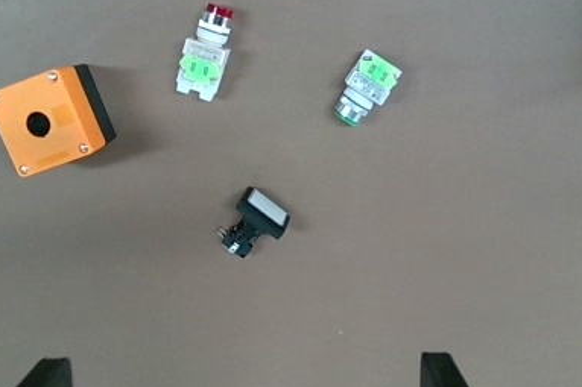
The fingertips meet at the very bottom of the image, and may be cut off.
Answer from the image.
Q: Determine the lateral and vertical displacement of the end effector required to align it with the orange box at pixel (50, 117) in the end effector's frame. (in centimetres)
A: left by 19.0 cm; up by 5.7 cm
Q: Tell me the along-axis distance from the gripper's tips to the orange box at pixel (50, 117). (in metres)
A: 0.337 m
